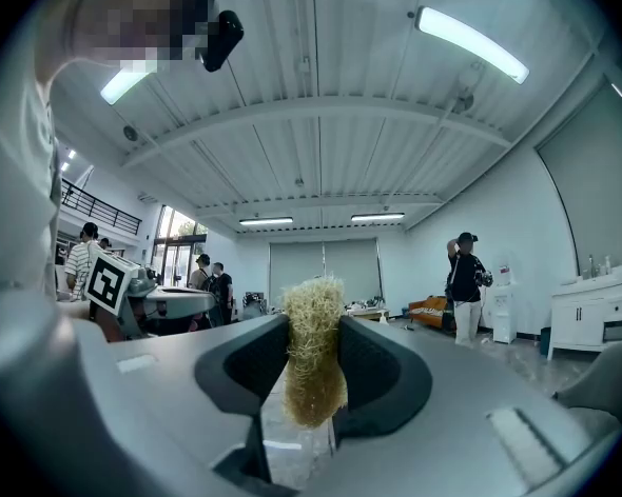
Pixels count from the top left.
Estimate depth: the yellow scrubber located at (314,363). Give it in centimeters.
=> 9.3 centimeters
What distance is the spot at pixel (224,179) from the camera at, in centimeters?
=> 221.3 centimeters
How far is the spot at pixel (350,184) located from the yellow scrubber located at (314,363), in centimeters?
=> 276.9 centimeters
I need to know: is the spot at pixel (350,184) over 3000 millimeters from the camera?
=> no
